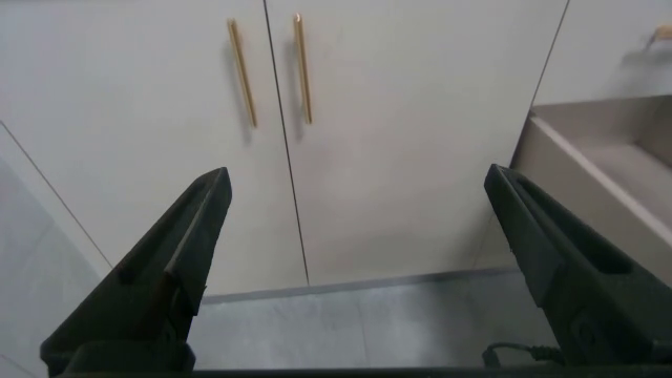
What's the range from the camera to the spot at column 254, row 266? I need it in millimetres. The depth is 738 millimetres.
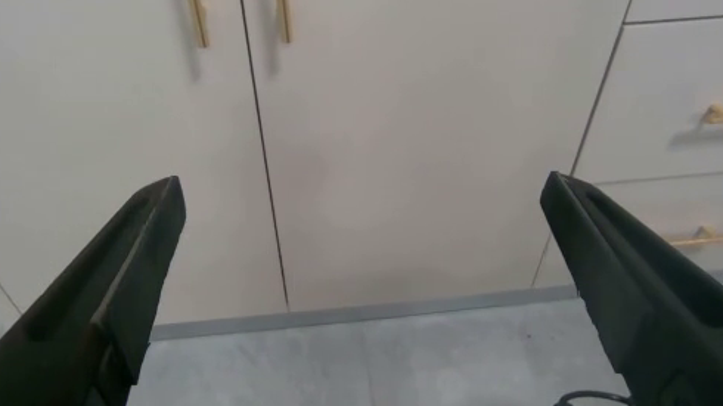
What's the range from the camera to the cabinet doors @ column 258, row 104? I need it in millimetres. The depth is 525 millimetres.
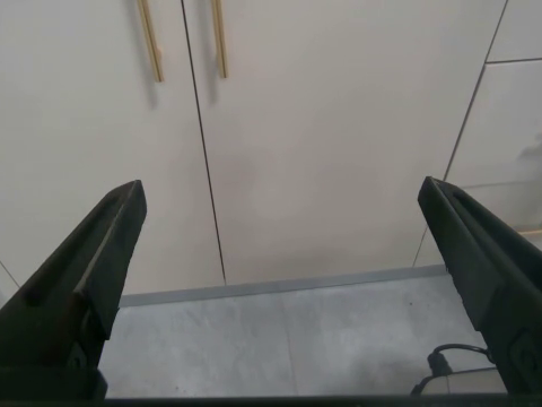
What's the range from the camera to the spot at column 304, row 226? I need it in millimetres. The depth is 683 millimetres.
